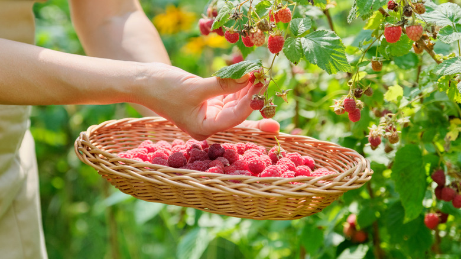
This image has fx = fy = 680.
<question>What's the end-to-end length of the serrated leaf at 409,180?</question>
<answer>9.1 cm.</answer>
<question>In the real world, how long is the pile of raspberries?</question>
<answer>25.8 cm.</answer>
<question>length the wicker basket please</question>
<answer>30.5 cm.</answer>
<question>Guess how far the pile of raspberries is from the lens.</question>
<answer>81.0 cm.</answer>
<question>Which sits in front relative to the camera, the serrated leaf at 409,180 or the wicker basket?</question>
<answer>The wicker basket.</answer>
